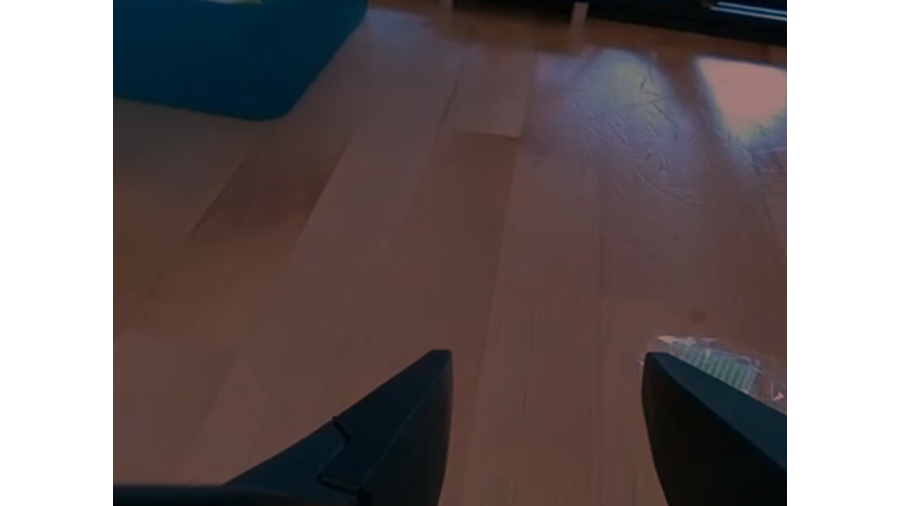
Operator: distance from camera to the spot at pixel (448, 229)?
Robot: 11.1 inches.
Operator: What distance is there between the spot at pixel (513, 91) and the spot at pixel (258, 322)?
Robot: 9.1 inches.
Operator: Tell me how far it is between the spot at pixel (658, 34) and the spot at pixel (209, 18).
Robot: 13.3 inches.
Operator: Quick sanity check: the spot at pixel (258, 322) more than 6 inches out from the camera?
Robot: Yes.
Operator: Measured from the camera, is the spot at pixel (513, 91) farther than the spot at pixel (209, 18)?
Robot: Yes.
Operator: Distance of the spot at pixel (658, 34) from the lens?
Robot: 18.1 inches.
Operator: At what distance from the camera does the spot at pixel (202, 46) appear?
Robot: 12.1 inches.
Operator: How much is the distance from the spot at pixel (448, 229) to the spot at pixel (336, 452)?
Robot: 8.6 inches.
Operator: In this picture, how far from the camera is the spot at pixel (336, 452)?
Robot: 2.6 inches.
